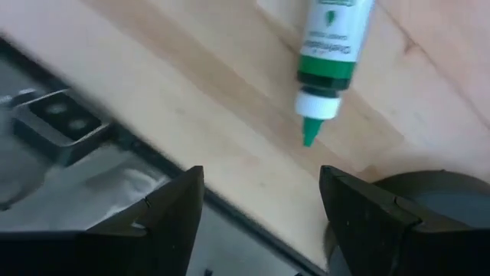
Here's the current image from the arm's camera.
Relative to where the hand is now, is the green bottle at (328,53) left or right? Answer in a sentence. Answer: It's right for the green bottle at (328,53).
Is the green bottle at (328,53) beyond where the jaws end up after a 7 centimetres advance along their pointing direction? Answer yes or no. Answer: no
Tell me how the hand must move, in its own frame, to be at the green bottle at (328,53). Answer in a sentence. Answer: Move 3.6 centimetres to the right, 5.0 centimetres up and 4.7 centimetres forward.
